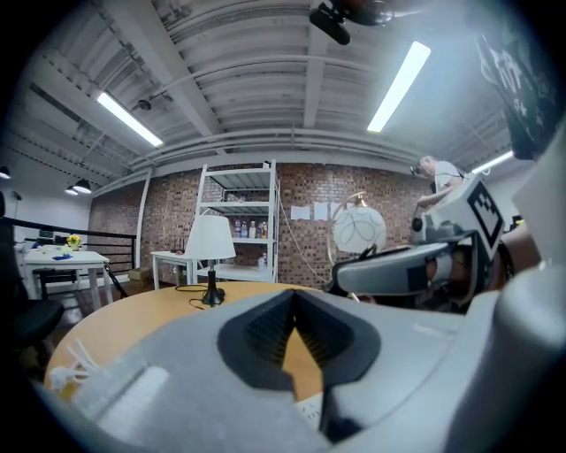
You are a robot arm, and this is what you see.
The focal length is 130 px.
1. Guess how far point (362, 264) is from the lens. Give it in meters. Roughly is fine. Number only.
0.09
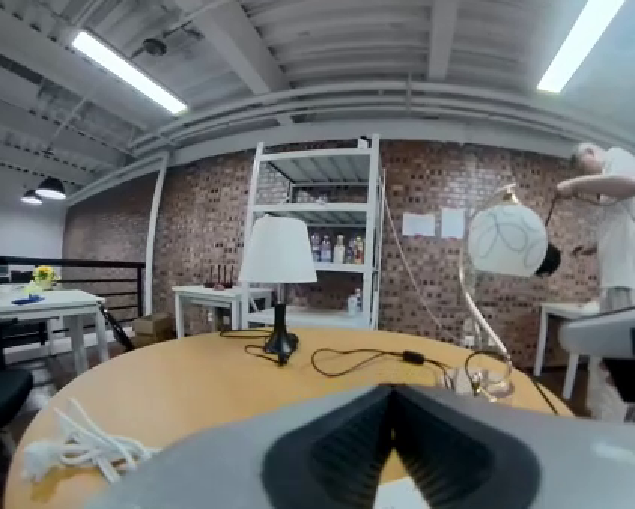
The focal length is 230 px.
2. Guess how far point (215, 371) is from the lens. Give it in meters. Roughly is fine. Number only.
0.46
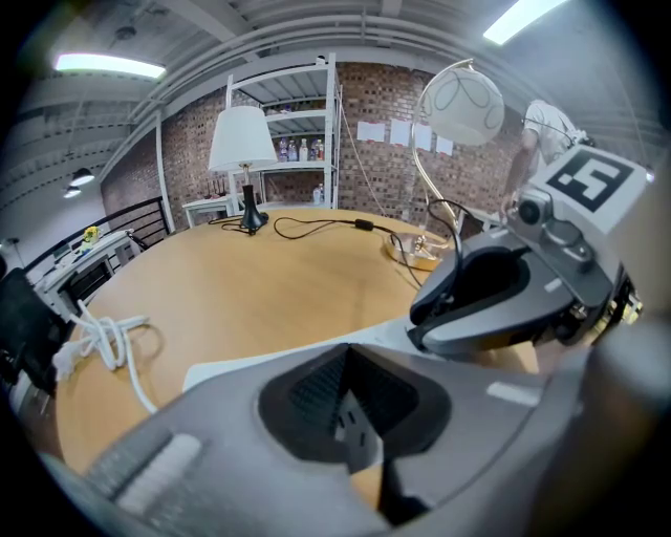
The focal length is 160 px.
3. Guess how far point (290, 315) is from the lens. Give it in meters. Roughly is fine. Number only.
0.17
